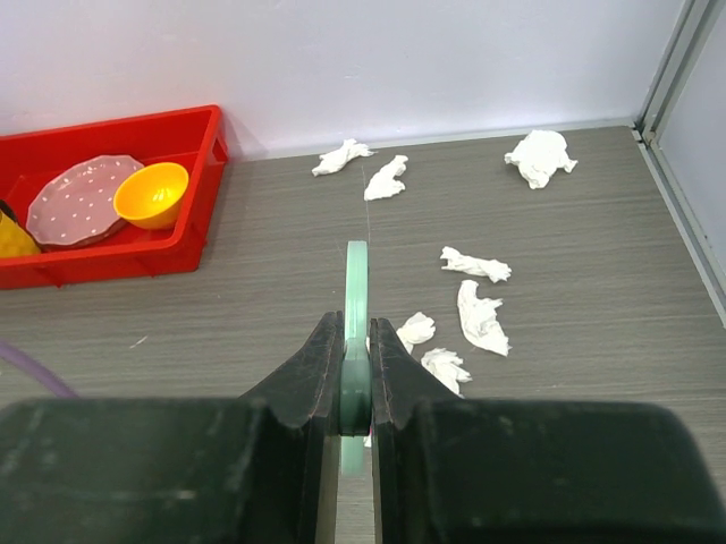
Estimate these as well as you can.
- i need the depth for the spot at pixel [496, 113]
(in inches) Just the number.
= 27.3
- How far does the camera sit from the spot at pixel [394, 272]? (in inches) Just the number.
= 22.1
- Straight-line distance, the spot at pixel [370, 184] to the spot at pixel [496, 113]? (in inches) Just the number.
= 9.3
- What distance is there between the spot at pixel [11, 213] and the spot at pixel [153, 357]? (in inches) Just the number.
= 14.1
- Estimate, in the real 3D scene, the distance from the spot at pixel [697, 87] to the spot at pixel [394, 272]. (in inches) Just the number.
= 17.9
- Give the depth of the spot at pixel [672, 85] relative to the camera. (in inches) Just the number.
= 23.6
